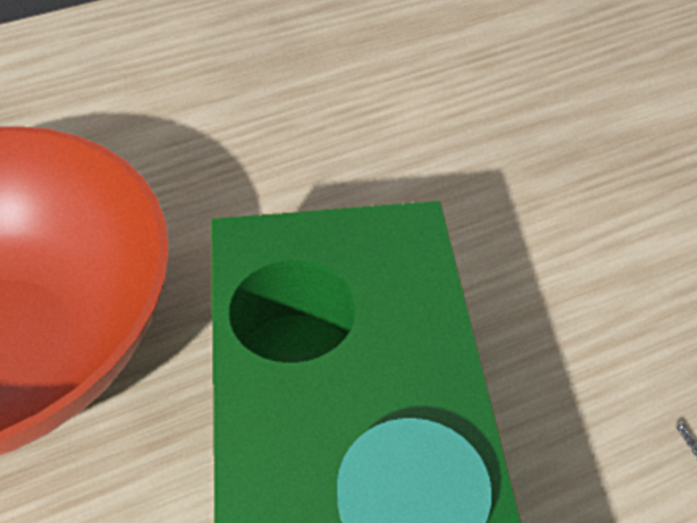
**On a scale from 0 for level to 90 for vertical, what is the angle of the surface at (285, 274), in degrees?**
Roughly 90°.

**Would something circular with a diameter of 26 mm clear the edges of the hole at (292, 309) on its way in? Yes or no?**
Yes.

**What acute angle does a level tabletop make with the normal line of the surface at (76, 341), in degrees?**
Roughly 84°.

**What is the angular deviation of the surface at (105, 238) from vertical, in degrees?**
Roughly 41°.

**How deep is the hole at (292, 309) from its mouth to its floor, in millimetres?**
Roughly 30 mm.

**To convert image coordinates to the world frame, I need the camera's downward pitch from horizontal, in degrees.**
Roughly 50°.

